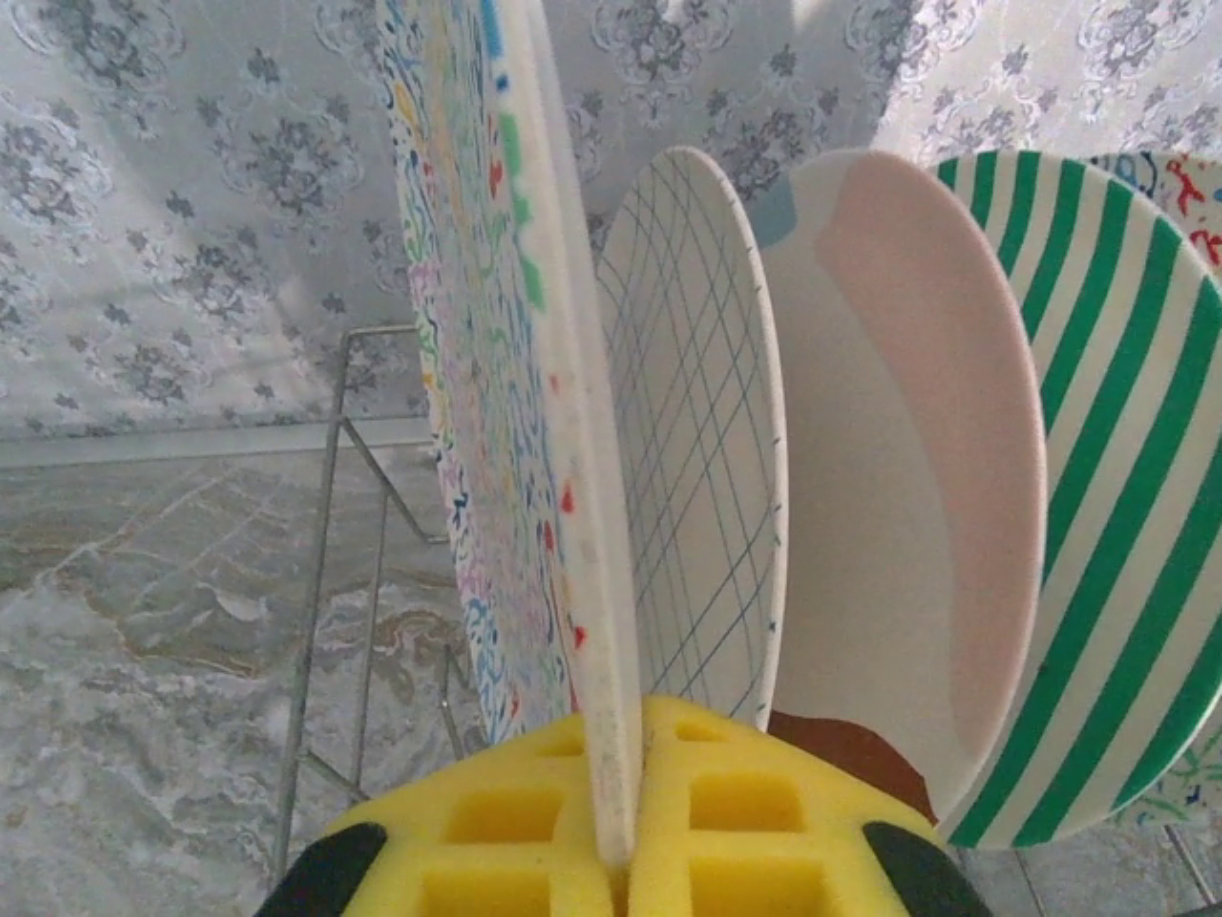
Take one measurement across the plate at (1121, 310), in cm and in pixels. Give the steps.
Actual span: about 19.5 cm
Opposite edges: (1079, 162), (1084, 825)
Span in the image = sqrt((1084 - 1079)^2 + (825 - 162)^2) = 663 px
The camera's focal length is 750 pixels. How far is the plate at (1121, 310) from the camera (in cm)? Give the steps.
Depth = focal length * actual span / span in the image = 750 * 19.5 / 663 = 22.1 cm
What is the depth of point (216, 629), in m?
0.379
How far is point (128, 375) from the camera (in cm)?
43.9
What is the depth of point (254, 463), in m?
0.446
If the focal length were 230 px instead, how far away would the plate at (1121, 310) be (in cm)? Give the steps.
Depth = focal length * actual span / span in the image = 230 * 19.5 / 663 = 6.8 cm
